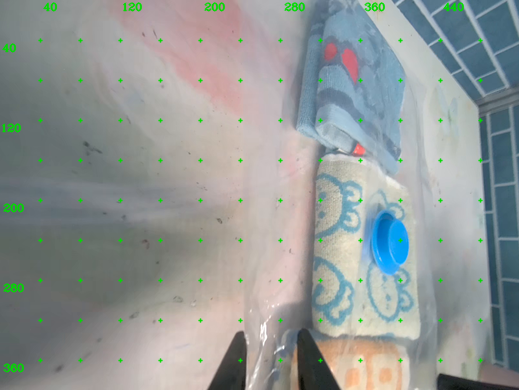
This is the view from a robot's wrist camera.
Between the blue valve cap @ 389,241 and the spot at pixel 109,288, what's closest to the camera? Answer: The spot at pixel 109,288 is in front.
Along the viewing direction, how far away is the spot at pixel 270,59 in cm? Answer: It's 17.3 centimeters away.
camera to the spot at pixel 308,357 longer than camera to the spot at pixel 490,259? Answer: Nope
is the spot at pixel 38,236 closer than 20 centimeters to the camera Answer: Yep
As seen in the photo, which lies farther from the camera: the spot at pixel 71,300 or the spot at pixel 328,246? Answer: the spot at pixel 328,246
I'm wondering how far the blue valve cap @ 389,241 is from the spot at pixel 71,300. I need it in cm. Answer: It comes to 20.4 centimeters.
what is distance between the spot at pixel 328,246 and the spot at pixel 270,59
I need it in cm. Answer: My estimate is 14.1 centimeters.
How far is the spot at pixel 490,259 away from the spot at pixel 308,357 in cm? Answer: About 73.5 centimeters apart.
